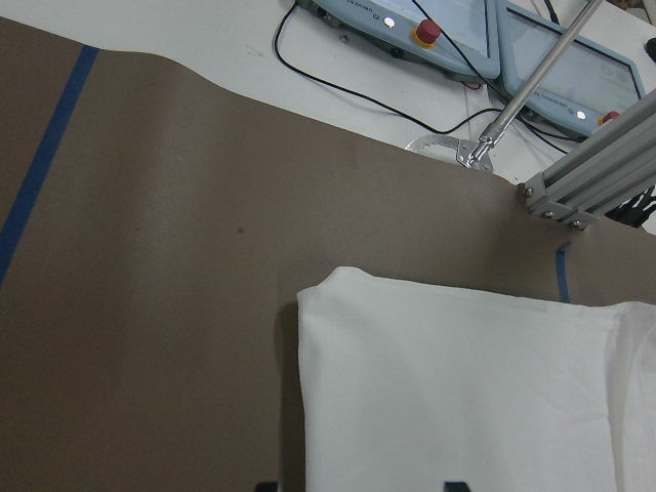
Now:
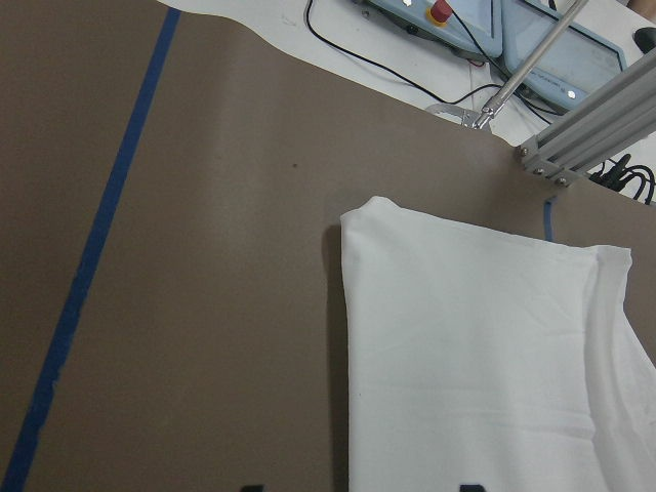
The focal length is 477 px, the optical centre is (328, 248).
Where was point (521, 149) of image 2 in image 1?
[525, 188]
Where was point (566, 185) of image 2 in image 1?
[581, 228]
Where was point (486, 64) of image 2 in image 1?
[483, 86]
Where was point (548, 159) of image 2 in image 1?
[558, 200]
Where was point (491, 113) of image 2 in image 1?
[490, 142]
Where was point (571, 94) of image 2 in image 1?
[580, 115]
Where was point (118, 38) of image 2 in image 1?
[15, 87]
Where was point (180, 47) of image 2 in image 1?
[97, 93]
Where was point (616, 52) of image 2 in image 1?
[628, 66]
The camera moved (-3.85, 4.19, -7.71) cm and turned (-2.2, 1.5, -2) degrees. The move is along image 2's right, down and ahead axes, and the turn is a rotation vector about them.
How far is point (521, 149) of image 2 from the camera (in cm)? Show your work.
In image 1: (525, 188)
Lens distortion: small
With the camera's turn undone = (525, 188) rotated by (2.2, -1.5, 2) degrees = (514, 177)
Shift in y = 177 - 149 = 28 px
Pixels from centre = 177 - 248 = -71 px
Depth = (focal length * move down - pixels from centre * move ahead) / shift = (477 * 4.19 - (-71) * (-7.71)) / 28 = (1998.63 - 547.41) / 28 = 1451.22 / 28 = 51.8 cm
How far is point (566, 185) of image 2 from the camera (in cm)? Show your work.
In image 1: (581, 228)
Lens distortion: small
With the camera's turn undone = (581, 228) rotated by (2.2, -1.5, 2) degrees = (567, 219)
Shift in y = 219 - 185 = 34 px
Pixels from centre = 219 - 248 = -29 px
Depth = (focal length * move down - pixels from centre * move ahead) / shift = (477 * 4.19 - (-29) * (-7.71)) / 34 = (1998.63 - 223.59) / 34 = 1775.04 / 34 = 52.2 cm
